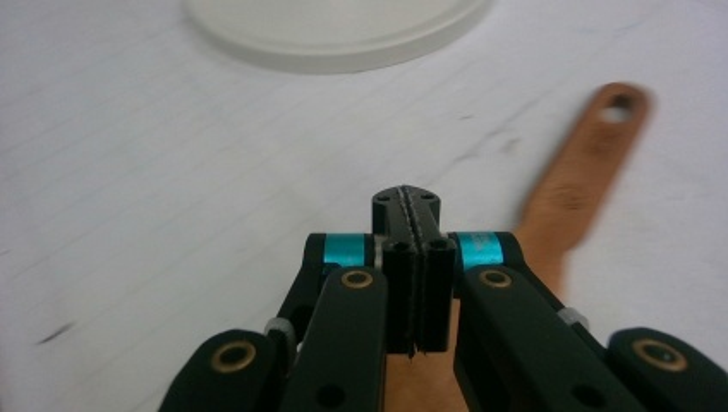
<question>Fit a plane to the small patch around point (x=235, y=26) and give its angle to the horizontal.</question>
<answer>approx. 0 degrees</answer>
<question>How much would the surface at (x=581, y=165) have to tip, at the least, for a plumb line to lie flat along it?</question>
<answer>approx. 83 degrees</answer>
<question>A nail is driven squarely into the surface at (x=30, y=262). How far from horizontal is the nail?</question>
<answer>approx. 90 degrees</answer>
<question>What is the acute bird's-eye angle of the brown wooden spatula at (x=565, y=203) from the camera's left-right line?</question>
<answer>approx. 53 degrees</answer>
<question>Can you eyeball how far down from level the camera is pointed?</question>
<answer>approx. 57 degrees</answer>
